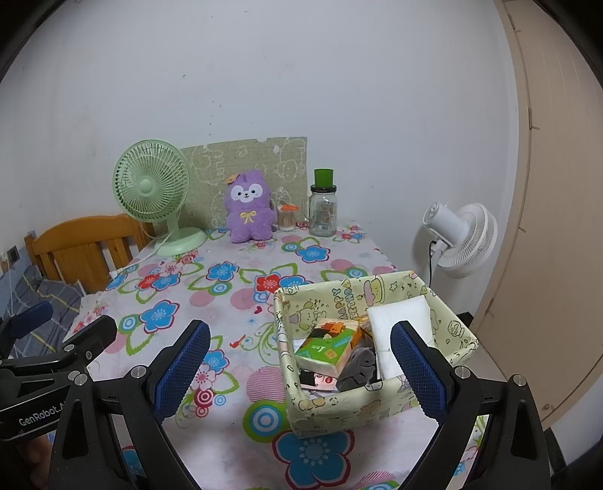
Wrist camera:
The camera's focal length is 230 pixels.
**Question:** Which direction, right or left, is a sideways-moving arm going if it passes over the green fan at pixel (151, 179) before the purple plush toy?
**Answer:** Right.

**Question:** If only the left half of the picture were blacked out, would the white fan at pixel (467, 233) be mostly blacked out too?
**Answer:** No.

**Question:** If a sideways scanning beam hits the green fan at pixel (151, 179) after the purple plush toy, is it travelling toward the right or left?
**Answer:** Left.

